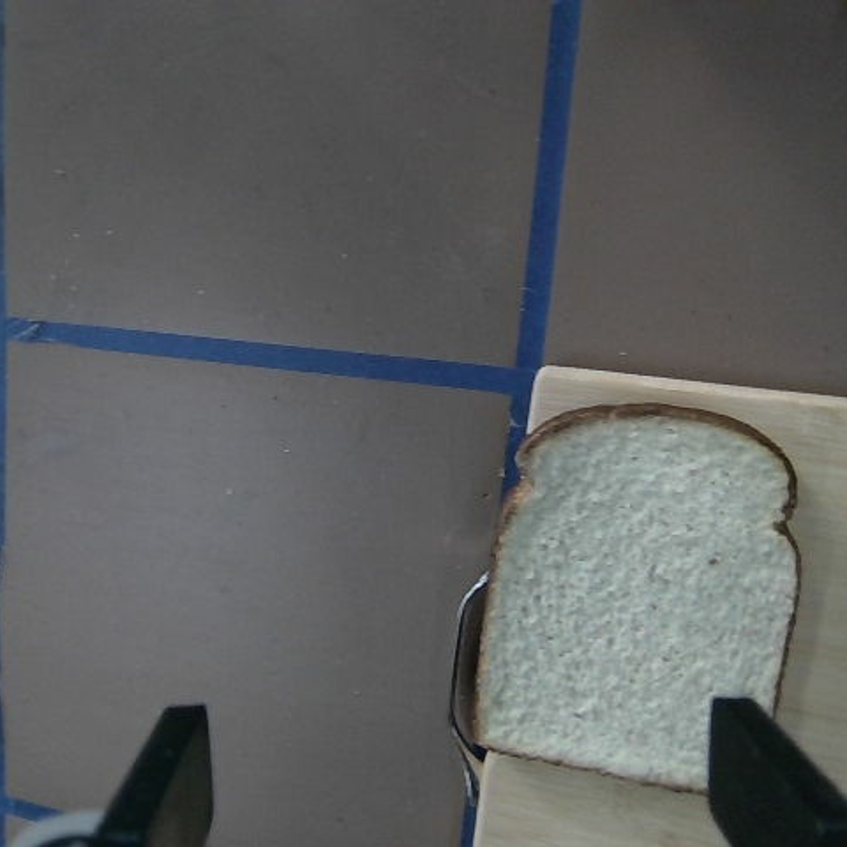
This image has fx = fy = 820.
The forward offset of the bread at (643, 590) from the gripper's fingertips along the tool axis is 12.4 centimetres.
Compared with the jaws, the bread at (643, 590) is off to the right.
